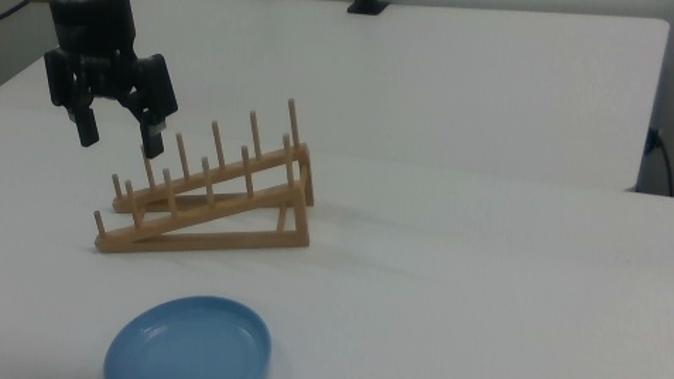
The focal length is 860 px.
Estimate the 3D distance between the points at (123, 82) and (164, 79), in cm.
4.2
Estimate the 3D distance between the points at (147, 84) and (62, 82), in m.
0.13
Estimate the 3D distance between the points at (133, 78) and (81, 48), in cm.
6.1
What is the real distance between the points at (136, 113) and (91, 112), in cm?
9.1
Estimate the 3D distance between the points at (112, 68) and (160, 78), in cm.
4.9
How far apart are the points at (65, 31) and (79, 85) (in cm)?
7.0
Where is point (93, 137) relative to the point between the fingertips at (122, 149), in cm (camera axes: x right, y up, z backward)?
-3.4, 1.3, -2.5
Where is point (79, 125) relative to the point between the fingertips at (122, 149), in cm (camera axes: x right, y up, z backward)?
-4.5, 2.5, -0.6
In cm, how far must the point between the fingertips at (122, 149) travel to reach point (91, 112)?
5.5
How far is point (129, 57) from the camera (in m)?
0.82
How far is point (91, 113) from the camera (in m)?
0.90
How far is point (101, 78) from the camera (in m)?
0.83
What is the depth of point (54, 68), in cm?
87.4
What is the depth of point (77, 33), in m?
0.80
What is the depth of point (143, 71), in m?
0.80
